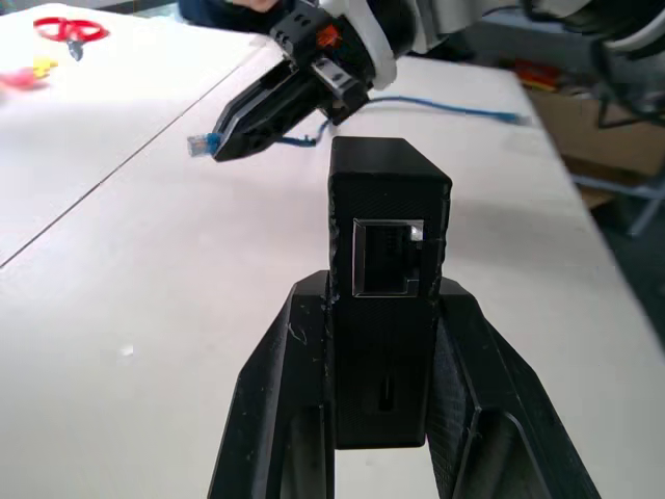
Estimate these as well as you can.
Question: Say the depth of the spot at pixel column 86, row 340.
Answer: It's roughly 21.9cm from the lens.

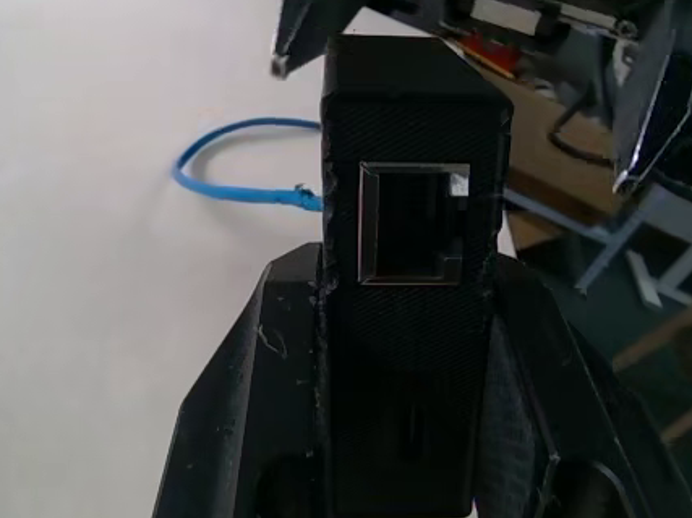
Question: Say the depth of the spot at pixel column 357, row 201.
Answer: It's roughly 7.3cm from the lens.

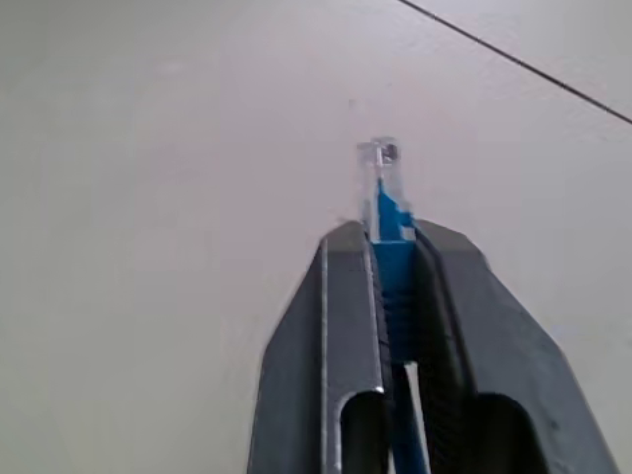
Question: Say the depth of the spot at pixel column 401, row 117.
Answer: It's roughly 20.0cm from the lens.

